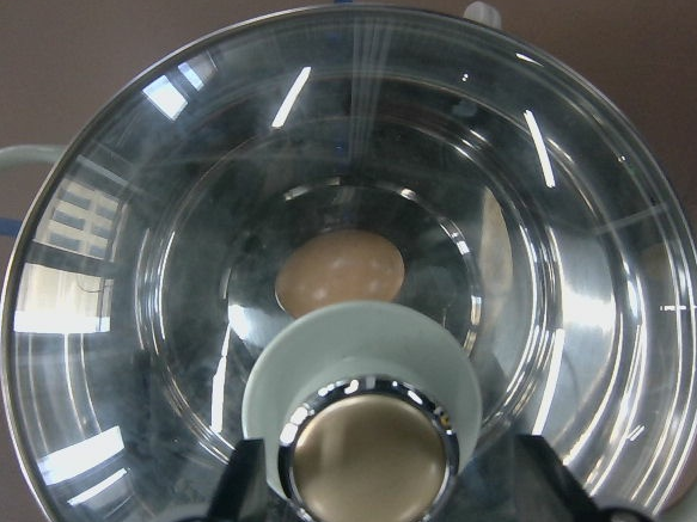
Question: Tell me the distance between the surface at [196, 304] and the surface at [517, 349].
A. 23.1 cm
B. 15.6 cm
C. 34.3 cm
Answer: B

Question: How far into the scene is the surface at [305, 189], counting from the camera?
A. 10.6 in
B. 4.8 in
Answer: A

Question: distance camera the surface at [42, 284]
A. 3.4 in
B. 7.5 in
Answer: B

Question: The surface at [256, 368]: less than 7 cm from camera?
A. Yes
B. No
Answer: B

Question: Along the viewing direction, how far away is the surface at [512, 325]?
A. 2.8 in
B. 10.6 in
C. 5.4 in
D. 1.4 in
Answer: B

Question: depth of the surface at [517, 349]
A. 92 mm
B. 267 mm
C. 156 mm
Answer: B

